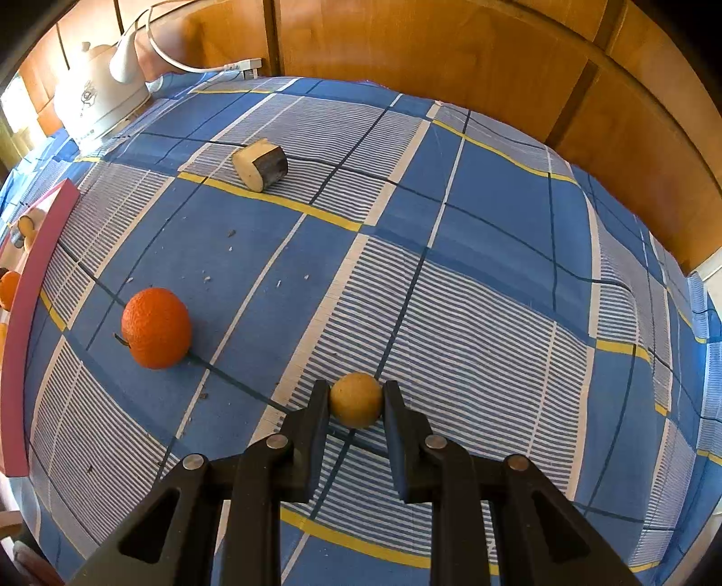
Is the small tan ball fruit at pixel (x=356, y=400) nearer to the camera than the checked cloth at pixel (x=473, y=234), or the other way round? The small tan ball fruit.
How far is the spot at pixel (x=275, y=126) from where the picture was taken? 20.1 cm.
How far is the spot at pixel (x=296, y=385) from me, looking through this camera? 12.5 cm.
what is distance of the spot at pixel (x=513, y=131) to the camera 22.6 cm.
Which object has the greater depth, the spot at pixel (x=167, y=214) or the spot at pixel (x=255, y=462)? The spot at pixel (x=167, y=214).
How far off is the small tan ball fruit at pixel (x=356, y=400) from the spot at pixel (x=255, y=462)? 5.1 cm.
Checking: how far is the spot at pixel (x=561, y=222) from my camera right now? 17.6 cm.
